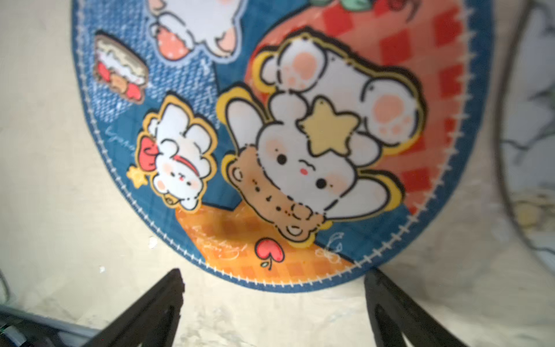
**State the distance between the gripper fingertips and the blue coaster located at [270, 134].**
6.7 centimetres

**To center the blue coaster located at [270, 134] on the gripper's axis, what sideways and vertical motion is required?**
left 0.2 centimetres, up 6.4 centimetres

